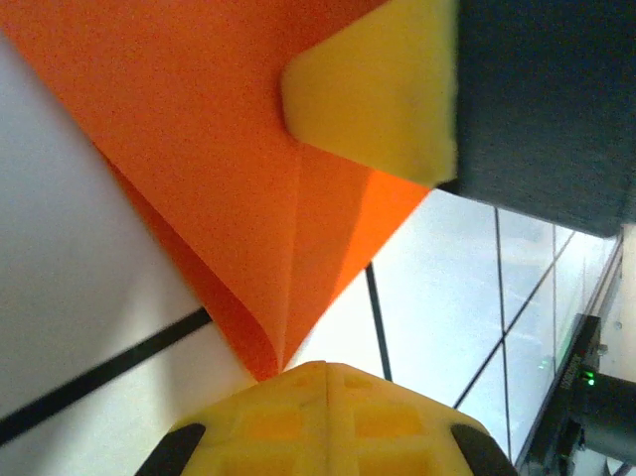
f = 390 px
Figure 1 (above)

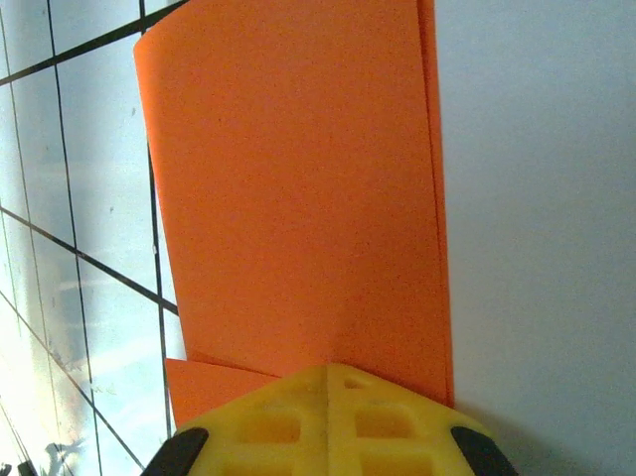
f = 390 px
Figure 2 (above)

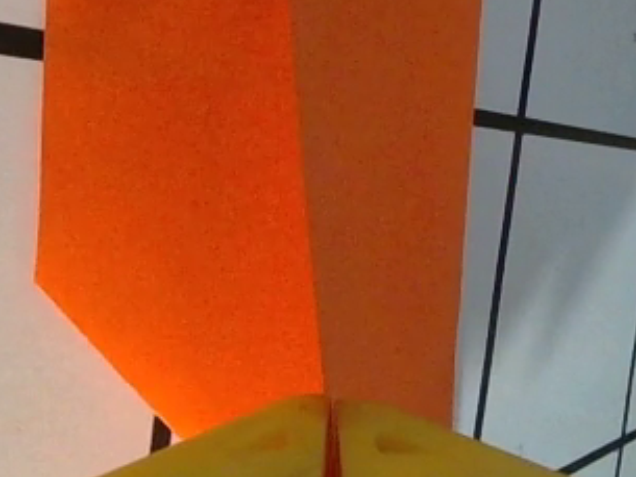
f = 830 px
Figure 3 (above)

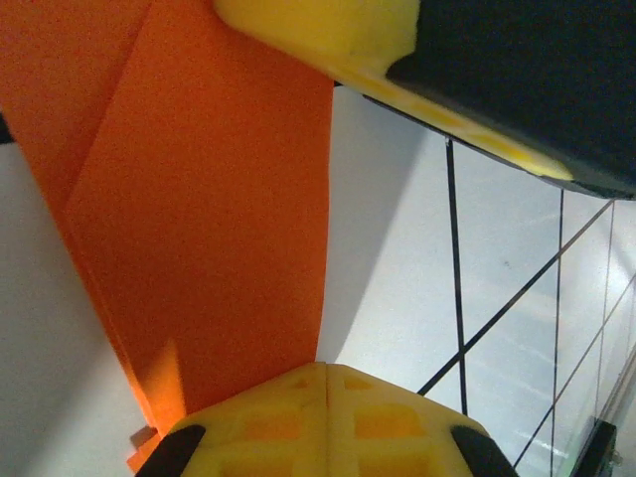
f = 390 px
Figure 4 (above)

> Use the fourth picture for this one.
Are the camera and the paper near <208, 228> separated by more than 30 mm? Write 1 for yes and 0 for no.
1
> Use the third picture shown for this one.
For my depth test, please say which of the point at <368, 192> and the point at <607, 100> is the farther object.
I think the point at <607, 100>.
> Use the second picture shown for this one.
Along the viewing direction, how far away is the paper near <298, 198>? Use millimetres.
93 mm, roughly.
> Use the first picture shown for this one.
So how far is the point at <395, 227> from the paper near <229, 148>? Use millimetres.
Somewhere around 63 mm.
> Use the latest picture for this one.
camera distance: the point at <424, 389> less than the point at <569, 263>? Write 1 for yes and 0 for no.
1
